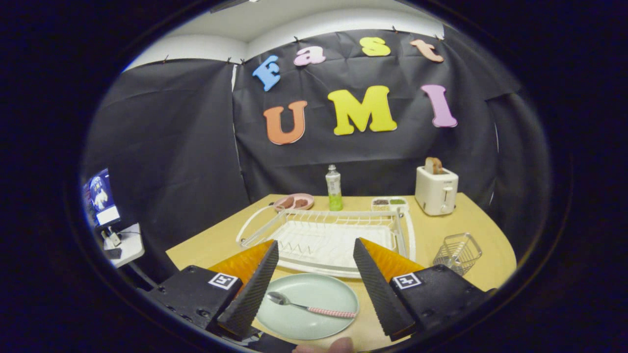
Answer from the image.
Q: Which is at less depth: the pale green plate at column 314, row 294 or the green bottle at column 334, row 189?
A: The pale green plate is closer to the camera.
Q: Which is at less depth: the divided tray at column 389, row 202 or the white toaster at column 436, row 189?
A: The white toaster is closer to the camera.
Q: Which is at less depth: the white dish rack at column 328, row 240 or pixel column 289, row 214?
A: The white dish rack at column 328, row 240 is closer to the camera.
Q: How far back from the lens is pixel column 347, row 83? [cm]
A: Depth: 74.7 cm.
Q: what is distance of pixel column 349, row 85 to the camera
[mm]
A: 749 mm.
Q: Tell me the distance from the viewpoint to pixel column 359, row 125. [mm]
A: It's 806 mm away.
